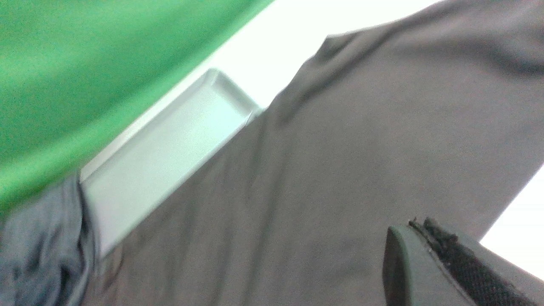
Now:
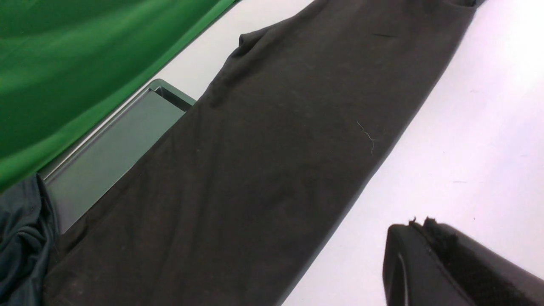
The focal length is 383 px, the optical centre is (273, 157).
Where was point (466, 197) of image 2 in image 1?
out of view
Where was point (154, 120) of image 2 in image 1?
[209, 119]
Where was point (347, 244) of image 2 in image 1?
out of view
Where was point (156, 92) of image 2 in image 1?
[212, 85]
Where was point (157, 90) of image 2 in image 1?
[214, 83]
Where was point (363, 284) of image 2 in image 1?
out of view
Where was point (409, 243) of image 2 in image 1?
on the gripper
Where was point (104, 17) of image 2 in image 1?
out of view
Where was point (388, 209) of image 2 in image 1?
hidden
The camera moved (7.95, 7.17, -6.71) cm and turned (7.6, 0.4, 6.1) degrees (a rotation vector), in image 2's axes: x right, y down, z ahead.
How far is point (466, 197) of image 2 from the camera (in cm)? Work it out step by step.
Same point in image 1: out of view, so can't triangulate
Estimated depth: about 36.0 cm
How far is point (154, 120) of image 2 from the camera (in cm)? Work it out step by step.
Same point in image 1: (209, 119)
Lens distortion: small
Without the rotation = (209, 119) rotated by (-7.6, -0.4, -6.1) degrees = (205, 177)
Disparity in y = 177 - 120 = 57 px
Pixels from centre = 177 - 157 = 20 px
Depth = (focal length * move down - pixels from centre * move ahead) / disparity = (383 * 7.17 - 20 * (-6.71)) / 57 = (2746.11 - (-134.2)) / 57 = 2880.31 / 57 = 50.5 cm
